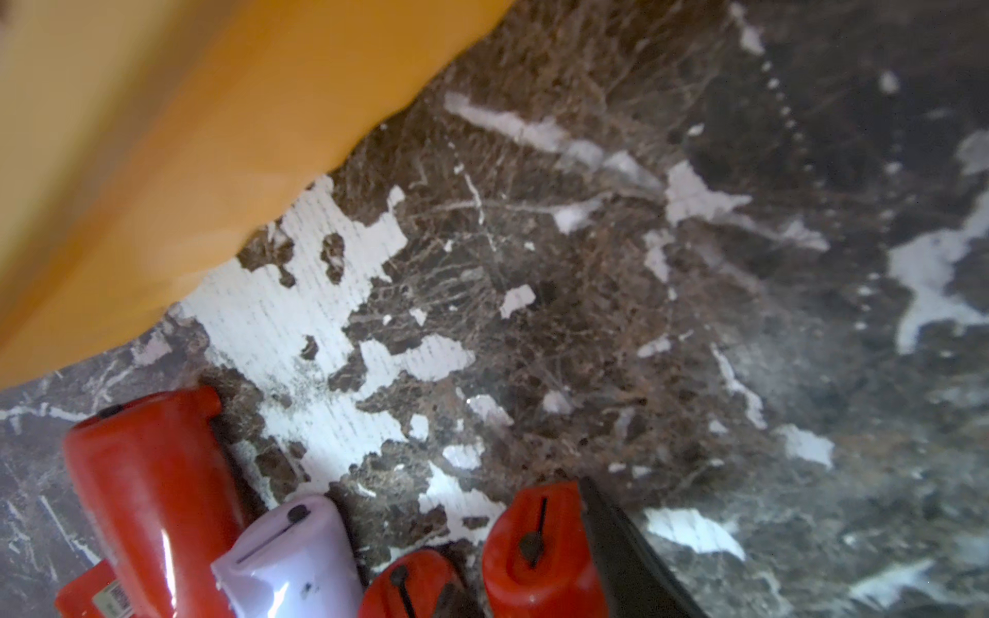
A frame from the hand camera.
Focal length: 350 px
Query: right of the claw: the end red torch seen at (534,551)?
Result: yes
